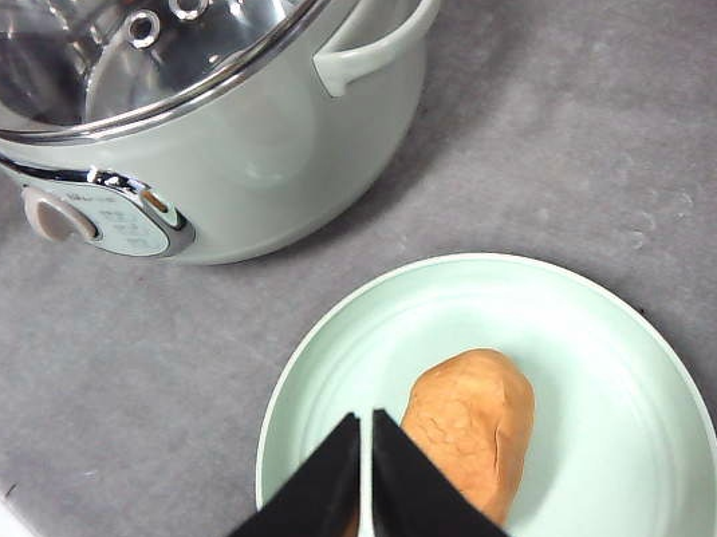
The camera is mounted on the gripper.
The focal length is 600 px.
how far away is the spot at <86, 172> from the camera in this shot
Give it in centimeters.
27.2 centimeters

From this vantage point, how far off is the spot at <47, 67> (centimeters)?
37.4 centimeters

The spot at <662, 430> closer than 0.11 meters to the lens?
No

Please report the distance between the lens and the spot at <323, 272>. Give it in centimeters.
35.5 centimeters

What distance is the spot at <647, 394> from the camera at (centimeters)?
27.0 centimeters

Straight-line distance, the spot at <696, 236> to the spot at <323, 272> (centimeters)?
19.8 centimeters

